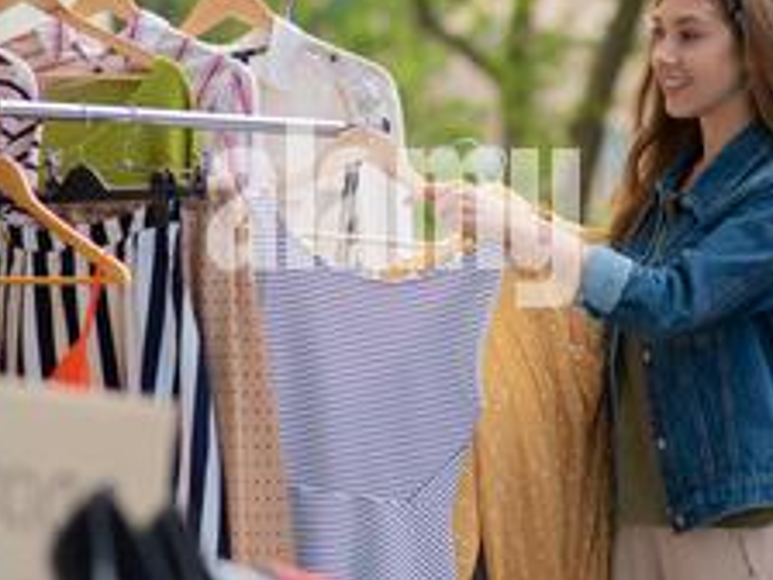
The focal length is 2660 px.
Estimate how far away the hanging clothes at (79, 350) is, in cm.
409.0
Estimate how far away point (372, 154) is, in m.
4.270
